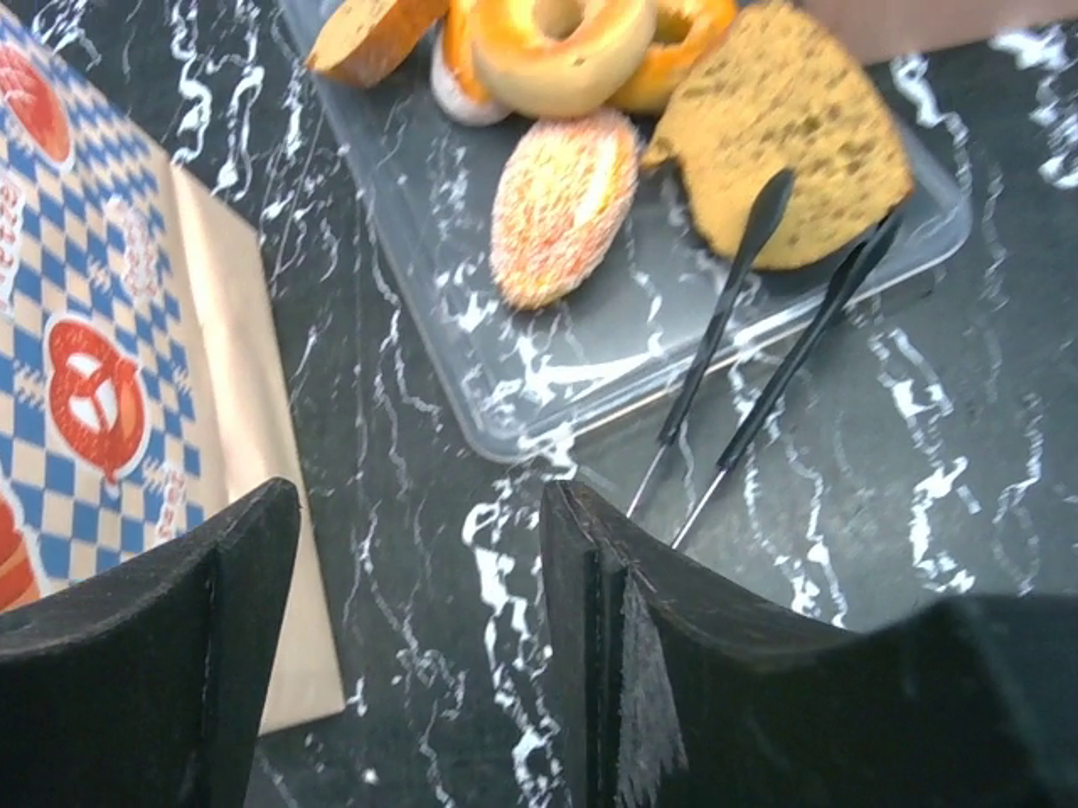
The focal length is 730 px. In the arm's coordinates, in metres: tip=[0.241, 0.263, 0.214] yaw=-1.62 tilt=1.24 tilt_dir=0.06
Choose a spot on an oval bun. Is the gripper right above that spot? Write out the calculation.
Oval bun: at (563, 206)
Spot straight below the gripper: (564, 591)
Offset right in the image ≈ 0.017 m
Offset up in the image ≈ 0.168 m
Image right, in the arm's axes = (cos(yaw), sin(yaw)) = (cos(-1.62), sin(-1.62)) = (-0.049, -0.999)
Image up, in the arm's axes = (-sin(yaw), cos(yaw)) = (0.999, -0.049)
Move = offset right * image right + offset up * image up = 0.017 * (-0.049, -0.999) + 0.168 * (0.999, -0.049) = (0.167, -0.025) m
New position = tip + move = (0.241, 0.263) + (0.167, -0.025) = (0.408, 0.238) m
Length of the move = sqrt(0.167^2 + (-0.025)^2) = 0.169 m
Lined up (within 0.02 m)? 0.169 >= 0.02, so no
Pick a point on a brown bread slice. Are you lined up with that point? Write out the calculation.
Brown bread slice: at (782, 135)
Spot straight below the gripper: (564, 591)
Offset right in the image ≈ 0.114 m
Offset up in the image ≈ 0.185 m
Image right, in the arm's axes = (cos(yaw), sin(yaw)) = (cos(-1.62), sin(-1.62)) = (-0.049, -0.999)
Image up, in the arm's axes = (-sin(yaw), cos(yaw)) = (0.999, -0.049)
Move = offset right * image right + offset up * image up = 0.114 * (-0.049, -0.999) + 0.185 * (0.999, -0.049) = (0.179, -0.123) m
New position = tip + move = (0.241, 0.263) + (0.179, -0.123) = (0.420, 0.140) m
Length of the move = sqrt(0.179^2 + (-0.123)^2) = 0.217 m
Lined up (within 0.02 m)? 0.217 >= 0.02, so no
